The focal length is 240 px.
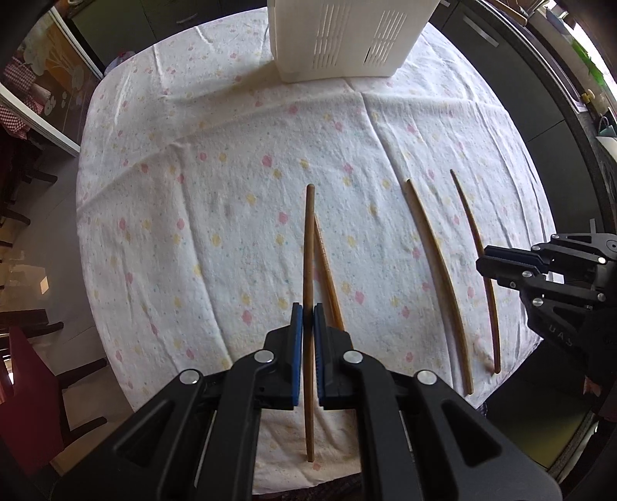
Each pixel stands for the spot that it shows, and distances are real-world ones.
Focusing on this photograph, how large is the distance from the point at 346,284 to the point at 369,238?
41 millimetres

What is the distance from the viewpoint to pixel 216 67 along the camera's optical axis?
191 millimetres

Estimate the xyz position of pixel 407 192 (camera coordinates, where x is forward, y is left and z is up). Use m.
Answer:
(0.189, -0.087, 0.053)

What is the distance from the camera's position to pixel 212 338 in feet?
0.54

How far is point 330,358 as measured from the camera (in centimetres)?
8.1

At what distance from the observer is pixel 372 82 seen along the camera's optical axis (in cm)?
20.0

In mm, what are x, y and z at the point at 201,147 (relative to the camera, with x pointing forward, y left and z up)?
(180, 92, 93)

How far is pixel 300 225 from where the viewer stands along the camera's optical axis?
180 mm

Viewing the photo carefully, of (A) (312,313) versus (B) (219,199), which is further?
(B) (219,199)

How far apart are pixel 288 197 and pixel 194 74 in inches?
7.64

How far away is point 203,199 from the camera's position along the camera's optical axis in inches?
6.94

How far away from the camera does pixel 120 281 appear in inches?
6.43

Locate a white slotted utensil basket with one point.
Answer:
[339, 34]

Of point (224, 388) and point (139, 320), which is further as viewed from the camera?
point (139, 320)

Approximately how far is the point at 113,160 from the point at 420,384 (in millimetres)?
298

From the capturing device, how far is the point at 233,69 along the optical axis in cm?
19.1

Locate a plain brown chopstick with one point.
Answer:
(308, 246)

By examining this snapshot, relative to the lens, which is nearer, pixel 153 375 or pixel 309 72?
pixel 153 375

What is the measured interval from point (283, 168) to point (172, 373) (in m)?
0.20

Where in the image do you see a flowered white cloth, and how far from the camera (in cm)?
(231, 173), 18.0 cm

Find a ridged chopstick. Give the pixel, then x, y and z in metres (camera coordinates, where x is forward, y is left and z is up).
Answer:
(328,278), at (0.175, -0.016, -0.019)

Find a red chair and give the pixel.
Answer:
[27,389]
